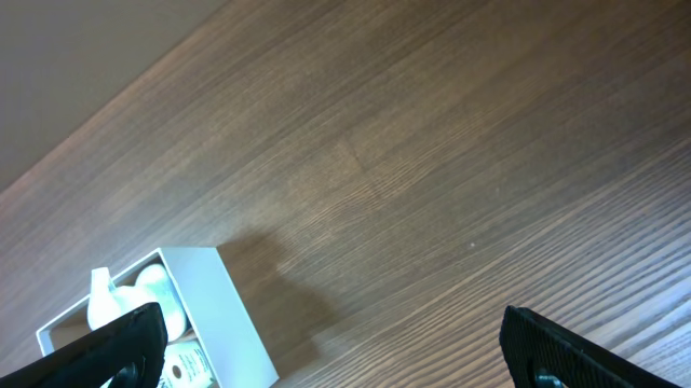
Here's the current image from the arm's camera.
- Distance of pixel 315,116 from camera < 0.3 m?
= no
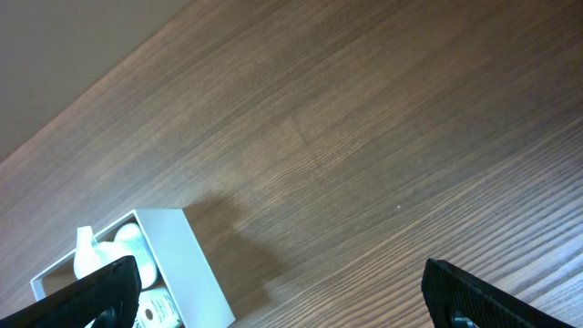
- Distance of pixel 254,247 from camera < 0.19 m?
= no
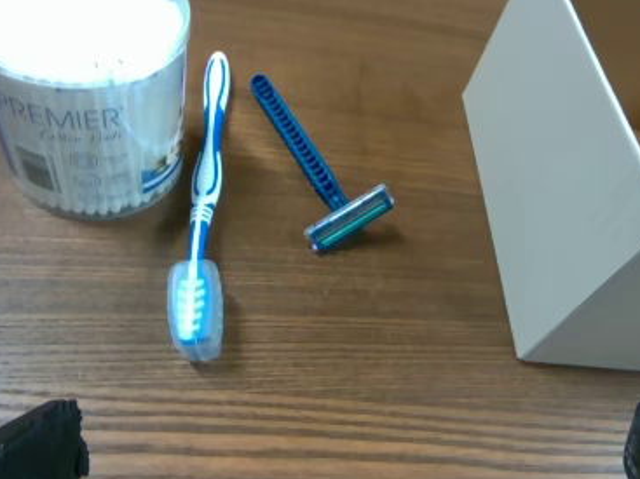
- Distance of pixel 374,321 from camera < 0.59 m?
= yes
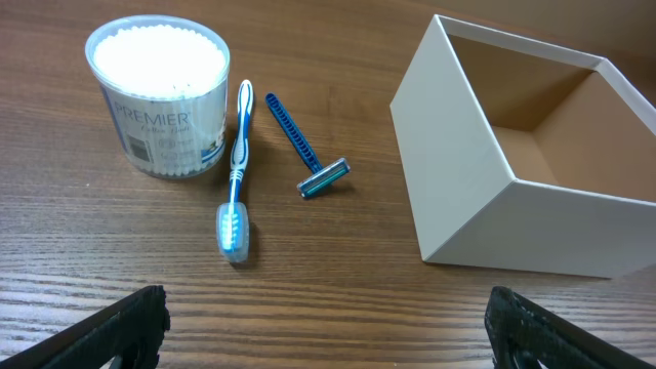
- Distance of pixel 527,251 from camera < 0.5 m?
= yes
